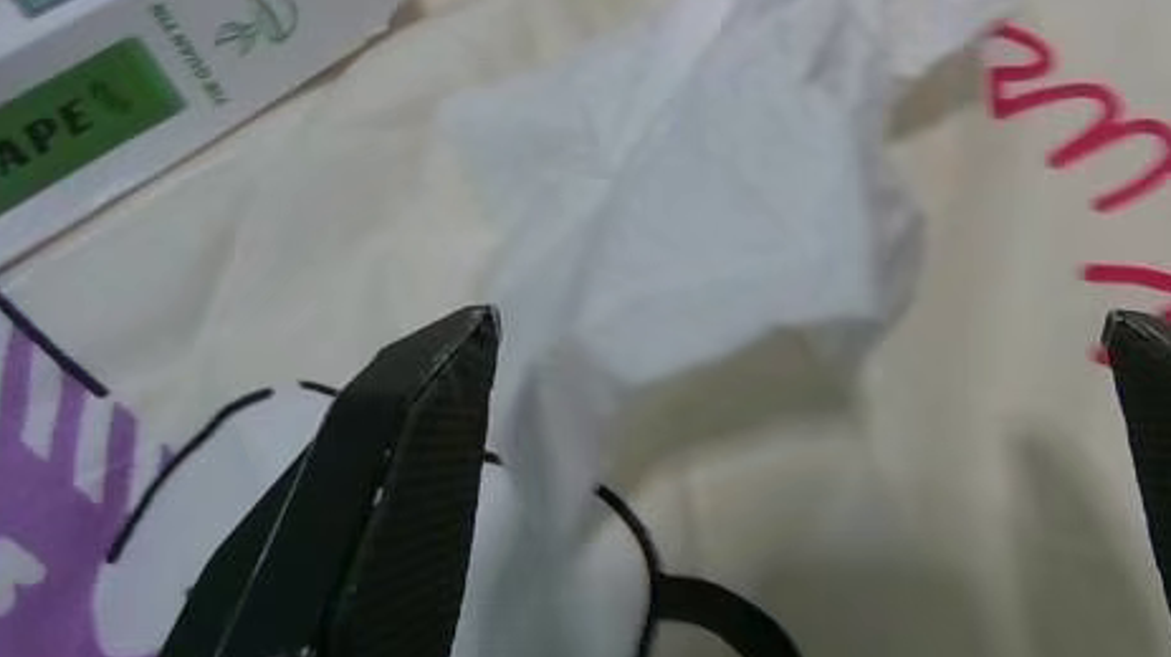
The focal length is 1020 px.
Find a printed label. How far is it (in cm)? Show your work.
Pixel: (77, 117)
Edge pixels: (3, 104), (50, 185)
Span in the image = √((50 − 3)² + (185 − 104)²) = 94 px
Actual span ≈ 1.5 cm
Distance from the camera = focal length × actual span / span in the image = 1020 × 1.5 / 94 = 16.3 cm
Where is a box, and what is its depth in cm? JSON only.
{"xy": [89, 66], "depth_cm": 17.1}
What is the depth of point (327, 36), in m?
0.197
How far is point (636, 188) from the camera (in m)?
0.133
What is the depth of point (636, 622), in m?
0.151
